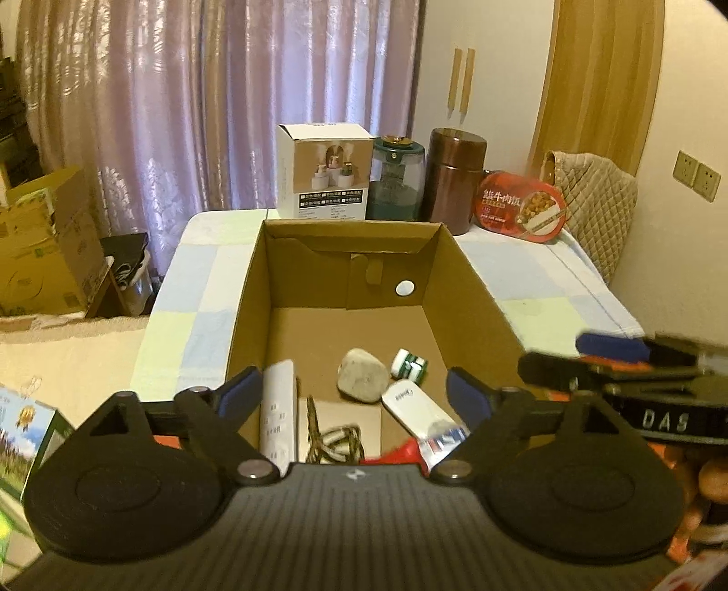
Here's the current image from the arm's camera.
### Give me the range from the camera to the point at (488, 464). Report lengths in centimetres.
6.1 cm

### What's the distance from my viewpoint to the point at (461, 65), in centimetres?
87.5 cm

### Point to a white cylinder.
(276, 410)

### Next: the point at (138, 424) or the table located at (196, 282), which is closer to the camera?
The point at (138, 424)

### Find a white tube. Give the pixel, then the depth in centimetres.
(421, 412), 31.5 cm

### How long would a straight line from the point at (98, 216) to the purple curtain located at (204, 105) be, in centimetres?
78.4 cm

